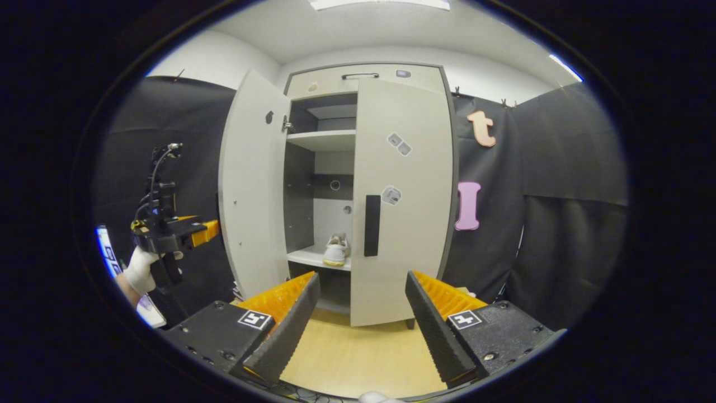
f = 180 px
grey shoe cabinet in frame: true
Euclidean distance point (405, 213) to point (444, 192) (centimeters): 12.0
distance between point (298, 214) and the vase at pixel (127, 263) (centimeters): not in view
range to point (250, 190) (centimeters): 36.0
